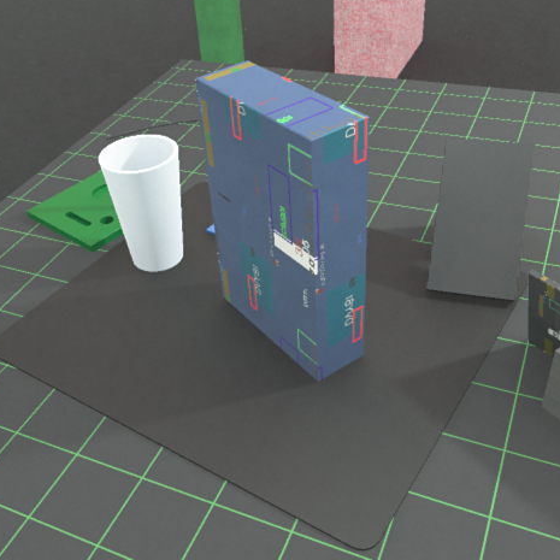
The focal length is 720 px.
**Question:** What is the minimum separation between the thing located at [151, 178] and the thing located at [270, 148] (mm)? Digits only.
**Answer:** 59

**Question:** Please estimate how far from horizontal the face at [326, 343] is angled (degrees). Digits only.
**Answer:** 90

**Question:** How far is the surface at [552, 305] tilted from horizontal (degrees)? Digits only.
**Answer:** 77

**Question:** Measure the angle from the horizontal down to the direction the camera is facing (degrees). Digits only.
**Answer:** 38

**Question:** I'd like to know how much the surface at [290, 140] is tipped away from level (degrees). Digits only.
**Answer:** 90

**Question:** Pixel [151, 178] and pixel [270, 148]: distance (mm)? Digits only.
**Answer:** 167

